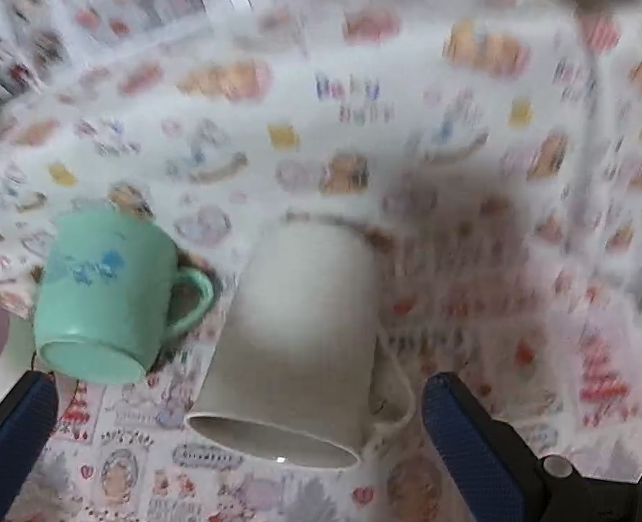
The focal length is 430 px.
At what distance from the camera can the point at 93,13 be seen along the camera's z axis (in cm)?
23.4

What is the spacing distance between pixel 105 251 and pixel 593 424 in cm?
30.1

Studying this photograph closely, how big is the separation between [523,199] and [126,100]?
25.2cm

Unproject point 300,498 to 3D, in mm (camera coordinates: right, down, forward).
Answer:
(-6, 126, 206)

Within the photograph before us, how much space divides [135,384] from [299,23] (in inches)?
9.88

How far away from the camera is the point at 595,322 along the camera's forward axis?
0.761 ft

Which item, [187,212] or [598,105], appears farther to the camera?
[187,212]

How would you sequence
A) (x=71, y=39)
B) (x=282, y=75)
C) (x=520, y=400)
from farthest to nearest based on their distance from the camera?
(x=71, y=39)
(x=520, y=400)
(x=282, y=75)

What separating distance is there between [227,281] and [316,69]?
0.17 meters

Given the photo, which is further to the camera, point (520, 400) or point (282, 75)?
point (520, 400)

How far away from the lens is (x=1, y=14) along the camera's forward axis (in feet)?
0.72

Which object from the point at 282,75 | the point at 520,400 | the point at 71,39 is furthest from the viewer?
the point at 71,39

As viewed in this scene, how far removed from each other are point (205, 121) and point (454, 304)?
0.591 feet

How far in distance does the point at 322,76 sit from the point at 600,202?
19.2 cm

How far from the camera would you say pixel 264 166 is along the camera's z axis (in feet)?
0.76

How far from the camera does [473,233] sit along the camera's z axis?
11.37 inches

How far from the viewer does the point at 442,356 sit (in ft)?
0.79

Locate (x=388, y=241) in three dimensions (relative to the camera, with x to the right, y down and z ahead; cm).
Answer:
(4.7, -1.3, 29.3)

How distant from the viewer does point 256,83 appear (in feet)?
0.63

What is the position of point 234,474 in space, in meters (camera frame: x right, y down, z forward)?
(-0.045, 0.121, 0.219)

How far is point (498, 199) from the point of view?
264 mm

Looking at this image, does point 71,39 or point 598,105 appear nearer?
point 598,105

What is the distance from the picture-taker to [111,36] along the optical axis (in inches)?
9.66
